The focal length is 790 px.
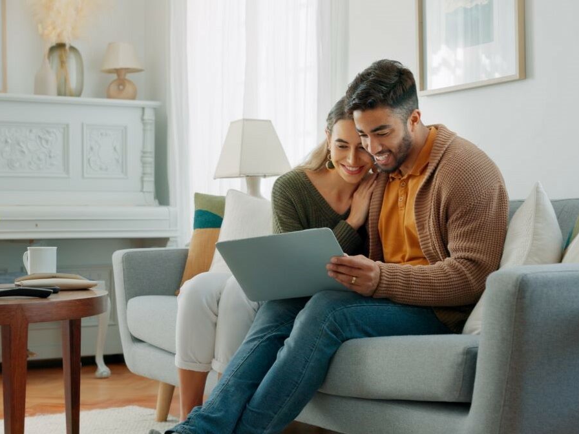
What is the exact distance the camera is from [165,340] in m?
2.64

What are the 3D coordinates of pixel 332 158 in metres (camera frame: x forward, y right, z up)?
(2.35, 0.13, 0.17)

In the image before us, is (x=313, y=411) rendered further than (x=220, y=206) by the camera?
No

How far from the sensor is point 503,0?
8.30 feet

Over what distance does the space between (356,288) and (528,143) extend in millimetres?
911

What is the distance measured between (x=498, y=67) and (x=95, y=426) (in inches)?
72.1

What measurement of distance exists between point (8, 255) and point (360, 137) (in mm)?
2479

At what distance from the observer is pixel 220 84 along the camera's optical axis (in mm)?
3945

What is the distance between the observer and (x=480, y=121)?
2.66 metres

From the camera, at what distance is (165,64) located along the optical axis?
4.37m

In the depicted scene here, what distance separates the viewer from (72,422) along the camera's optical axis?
2.28 meters

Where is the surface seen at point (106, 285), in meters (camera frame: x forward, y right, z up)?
(4.24, -0.98, -0.37)

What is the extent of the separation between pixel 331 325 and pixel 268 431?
0.28 metres

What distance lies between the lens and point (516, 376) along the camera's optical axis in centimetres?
150

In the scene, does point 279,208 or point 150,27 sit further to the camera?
point 150,27

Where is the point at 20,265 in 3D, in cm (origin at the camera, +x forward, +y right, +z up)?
(406, -138, -25)

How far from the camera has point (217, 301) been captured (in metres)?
2.28

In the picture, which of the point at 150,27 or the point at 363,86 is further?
the point at 150,27

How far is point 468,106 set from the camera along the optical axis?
8.89 feet

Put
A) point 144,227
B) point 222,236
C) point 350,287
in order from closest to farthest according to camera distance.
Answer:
point 350,287, point 222,236, point 144,227

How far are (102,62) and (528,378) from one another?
347 centimetres

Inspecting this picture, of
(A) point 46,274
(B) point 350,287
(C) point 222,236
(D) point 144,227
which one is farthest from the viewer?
(D) point 144,227

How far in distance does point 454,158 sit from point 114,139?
8.68 ft
